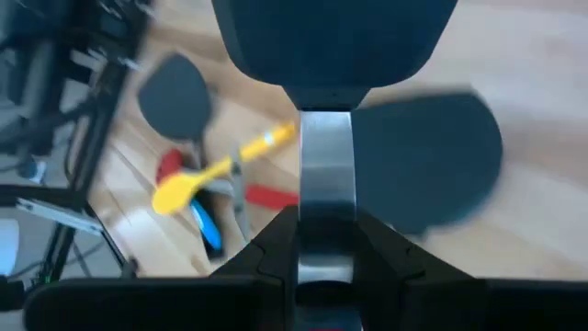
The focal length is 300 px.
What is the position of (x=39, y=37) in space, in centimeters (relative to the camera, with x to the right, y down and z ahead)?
(-64.5, -32.6, 75.2)

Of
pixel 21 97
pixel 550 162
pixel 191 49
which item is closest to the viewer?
pixel 550 162

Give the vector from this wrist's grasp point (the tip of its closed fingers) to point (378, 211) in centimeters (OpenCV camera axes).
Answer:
(6.2, 2.1, 14.9)

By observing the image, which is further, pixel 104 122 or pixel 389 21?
pixel 104 122

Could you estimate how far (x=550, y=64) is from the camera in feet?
0.68

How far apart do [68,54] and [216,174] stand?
2.421ft

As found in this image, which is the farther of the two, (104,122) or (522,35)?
(104,122)

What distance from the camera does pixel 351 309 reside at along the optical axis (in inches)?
3.39

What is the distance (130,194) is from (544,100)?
0.57m

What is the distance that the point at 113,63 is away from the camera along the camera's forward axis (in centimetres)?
59.8

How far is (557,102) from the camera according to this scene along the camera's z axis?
8.01 inches

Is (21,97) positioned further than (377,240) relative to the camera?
Yes

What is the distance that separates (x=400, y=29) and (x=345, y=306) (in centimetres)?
7.6

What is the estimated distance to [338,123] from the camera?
0.10 m

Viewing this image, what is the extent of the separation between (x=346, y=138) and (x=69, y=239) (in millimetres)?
778

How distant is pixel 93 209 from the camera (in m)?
0.62

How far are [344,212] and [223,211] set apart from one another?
0.31 meters

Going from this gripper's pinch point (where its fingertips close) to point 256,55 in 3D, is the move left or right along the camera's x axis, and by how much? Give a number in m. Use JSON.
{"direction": "left", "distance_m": 0.021}

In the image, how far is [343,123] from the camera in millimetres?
99

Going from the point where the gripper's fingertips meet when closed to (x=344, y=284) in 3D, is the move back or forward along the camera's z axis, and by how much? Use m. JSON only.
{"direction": "back", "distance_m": 0.022}

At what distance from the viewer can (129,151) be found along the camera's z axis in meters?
0.56

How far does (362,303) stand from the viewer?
0.08 meters

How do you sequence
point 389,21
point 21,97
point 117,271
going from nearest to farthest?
point 389,21 < point 117,271 < point 21,97

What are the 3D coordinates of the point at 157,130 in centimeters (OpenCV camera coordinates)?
(-20.3, -5.4, 44.3)

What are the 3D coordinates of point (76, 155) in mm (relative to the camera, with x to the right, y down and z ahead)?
(-481, -23, 656)

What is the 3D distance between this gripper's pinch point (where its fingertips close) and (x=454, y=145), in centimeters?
15.3

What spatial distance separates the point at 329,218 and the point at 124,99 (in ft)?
2.08
